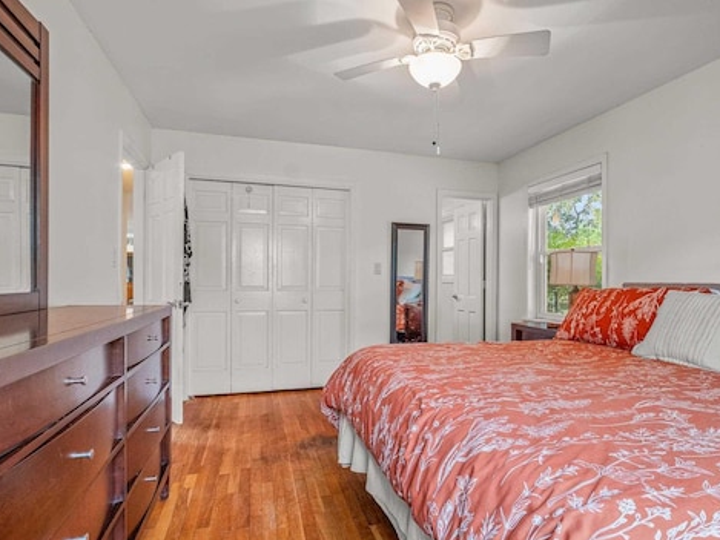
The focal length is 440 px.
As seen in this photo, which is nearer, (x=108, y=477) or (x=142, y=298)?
(x=108, y=477)

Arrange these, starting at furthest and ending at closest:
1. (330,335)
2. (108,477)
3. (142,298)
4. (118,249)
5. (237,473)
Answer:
(330,335)
(142,298)
(118,249)
(237,473)
(108,477)

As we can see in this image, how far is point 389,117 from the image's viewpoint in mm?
3572

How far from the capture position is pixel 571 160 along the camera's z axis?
3.67 metres

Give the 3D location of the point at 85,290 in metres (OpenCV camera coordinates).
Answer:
(-1.39, 0.11, 2.30)

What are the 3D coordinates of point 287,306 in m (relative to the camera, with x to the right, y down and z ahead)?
(-0.70, 0.36, 4.33)

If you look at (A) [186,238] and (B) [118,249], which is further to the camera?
(A) [186,238]

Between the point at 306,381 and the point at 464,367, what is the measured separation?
9.12 feet

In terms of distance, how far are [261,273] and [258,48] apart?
218 centimetres

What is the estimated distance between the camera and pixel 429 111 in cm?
343

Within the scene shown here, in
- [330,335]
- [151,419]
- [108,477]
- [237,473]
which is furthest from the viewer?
[330,335]

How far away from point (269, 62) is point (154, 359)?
188 cm

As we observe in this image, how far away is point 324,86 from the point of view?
3.05 meters

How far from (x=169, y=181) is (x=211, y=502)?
224 cm

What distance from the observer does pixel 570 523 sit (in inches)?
28.7

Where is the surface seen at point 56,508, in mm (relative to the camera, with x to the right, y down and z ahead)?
(-632, 498, 937)

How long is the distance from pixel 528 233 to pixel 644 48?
2.05 metres

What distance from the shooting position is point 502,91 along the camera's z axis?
2999mm

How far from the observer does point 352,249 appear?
4.40 m

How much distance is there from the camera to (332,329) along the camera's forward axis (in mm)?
4430

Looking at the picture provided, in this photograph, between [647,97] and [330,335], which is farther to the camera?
[330,335]

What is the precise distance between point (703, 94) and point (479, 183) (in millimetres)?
2335

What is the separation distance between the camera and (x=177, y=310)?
11.0 feet
